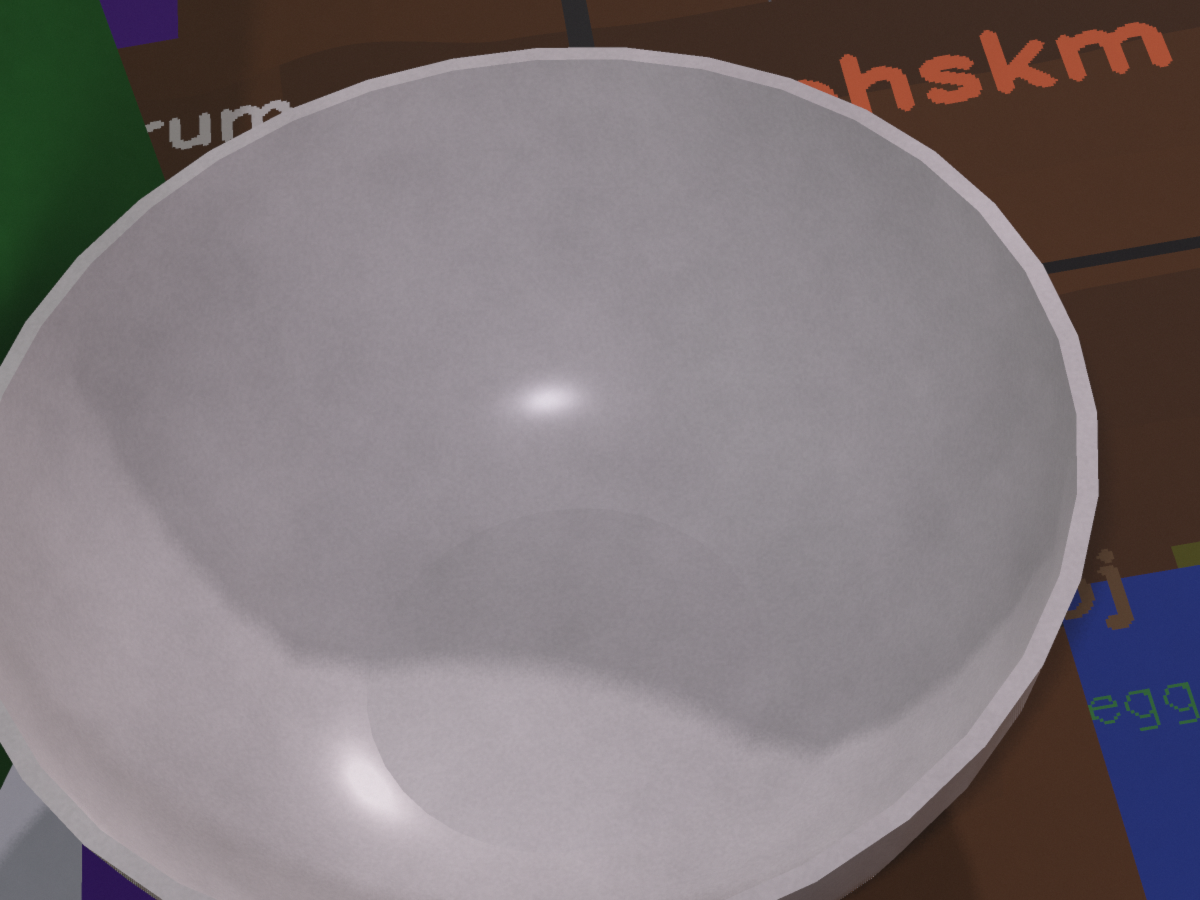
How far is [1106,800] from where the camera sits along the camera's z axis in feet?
1.26

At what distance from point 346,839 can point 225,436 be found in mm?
76

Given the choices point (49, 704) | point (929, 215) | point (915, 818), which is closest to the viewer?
point (915, 818)

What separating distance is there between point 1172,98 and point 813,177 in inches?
4.45

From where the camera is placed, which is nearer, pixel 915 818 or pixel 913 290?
pixel 915 818

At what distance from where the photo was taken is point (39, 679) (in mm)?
360

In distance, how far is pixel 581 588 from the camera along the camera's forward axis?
41.6cm

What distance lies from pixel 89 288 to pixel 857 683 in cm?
14.2

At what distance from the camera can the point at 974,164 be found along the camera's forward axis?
1.553 ft

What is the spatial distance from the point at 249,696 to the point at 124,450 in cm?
4.7

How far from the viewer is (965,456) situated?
386 millimetres

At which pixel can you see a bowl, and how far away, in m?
(537, 495), 0.429 m

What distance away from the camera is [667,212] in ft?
1.38

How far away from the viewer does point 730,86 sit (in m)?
0.40

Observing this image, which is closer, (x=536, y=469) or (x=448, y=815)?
(x=448, y=815)

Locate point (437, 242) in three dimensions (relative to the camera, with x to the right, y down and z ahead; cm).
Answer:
(-2.9, -3.7, 42.5)

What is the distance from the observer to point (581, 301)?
429 millimetres

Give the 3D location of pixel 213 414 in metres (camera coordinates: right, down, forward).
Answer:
(-0.067, -0.006, 0.412)
